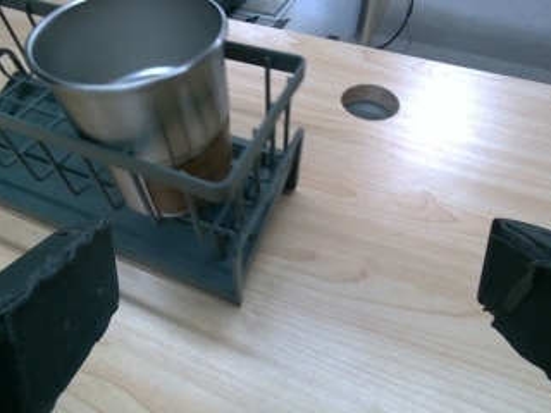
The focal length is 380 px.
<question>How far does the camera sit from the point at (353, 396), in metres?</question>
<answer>It's roughly 0.188 m from the lens.</answer>
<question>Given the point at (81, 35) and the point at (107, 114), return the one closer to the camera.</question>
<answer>The point at (107, 114) is the nearer one.</answer>
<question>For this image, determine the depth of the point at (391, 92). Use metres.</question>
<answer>Depth: 0.335 m.</answer>
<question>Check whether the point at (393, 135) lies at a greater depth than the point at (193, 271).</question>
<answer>Yes.</answer>
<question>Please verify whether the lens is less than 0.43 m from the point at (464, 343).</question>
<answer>Yes.</answer>
